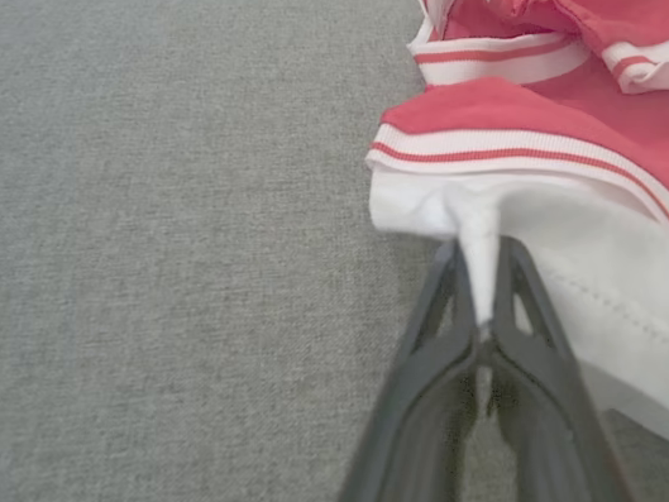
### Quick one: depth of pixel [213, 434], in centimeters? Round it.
15 cm

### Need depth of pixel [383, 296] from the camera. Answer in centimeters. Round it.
17 cm

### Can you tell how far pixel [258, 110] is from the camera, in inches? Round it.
9 in

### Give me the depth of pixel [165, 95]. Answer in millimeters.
242 mm

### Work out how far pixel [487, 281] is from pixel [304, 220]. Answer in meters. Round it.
0.11 m

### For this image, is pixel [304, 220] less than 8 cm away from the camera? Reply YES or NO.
NO

